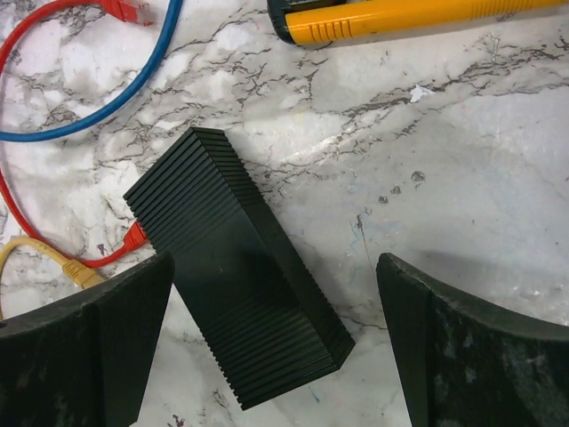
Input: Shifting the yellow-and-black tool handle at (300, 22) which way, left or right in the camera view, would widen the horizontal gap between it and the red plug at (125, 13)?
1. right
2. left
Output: 1.
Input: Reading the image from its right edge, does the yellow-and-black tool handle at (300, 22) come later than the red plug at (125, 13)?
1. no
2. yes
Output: 1.
